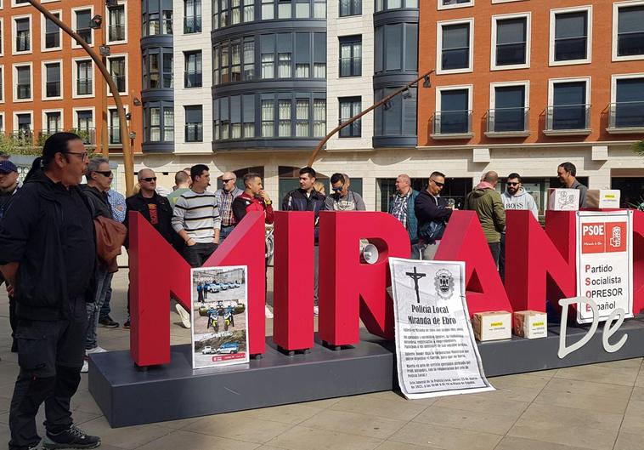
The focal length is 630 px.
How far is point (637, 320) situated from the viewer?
258 inches

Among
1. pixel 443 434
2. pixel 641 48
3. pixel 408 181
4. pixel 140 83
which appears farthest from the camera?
pixel 140 83

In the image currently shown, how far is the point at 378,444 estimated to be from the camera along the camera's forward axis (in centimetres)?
394

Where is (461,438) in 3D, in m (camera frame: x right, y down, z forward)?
(0.90, 1.37, 4.03)

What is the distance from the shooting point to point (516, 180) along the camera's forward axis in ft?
29.0

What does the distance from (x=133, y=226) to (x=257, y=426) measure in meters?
1.63

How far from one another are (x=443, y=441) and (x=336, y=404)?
1014 millimetres

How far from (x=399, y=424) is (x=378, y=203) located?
91.9 feet

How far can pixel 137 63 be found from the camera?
38.3 metres

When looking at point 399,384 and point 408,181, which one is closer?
point 399,384

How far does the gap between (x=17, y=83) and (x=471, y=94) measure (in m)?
29.8

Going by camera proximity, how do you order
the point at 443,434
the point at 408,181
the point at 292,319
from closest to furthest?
the point at 443,434
the point at 292,319
the point at 408,181

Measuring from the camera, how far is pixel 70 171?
3.62 metres

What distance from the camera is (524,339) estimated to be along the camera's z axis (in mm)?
5551

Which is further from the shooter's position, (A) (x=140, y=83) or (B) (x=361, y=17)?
(A) (x=140, y=83)

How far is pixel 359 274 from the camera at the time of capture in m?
5.08

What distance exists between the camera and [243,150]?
34.2 meters

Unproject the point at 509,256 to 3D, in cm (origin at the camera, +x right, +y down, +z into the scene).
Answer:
(174, 29, 584)

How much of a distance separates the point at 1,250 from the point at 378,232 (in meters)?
2.82

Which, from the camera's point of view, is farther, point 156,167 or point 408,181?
point 156,167

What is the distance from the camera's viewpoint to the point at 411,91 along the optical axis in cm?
3192

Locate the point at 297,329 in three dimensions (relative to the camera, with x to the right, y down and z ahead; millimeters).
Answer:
(-189, 814, 4887)

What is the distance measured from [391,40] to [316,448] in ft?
99.0
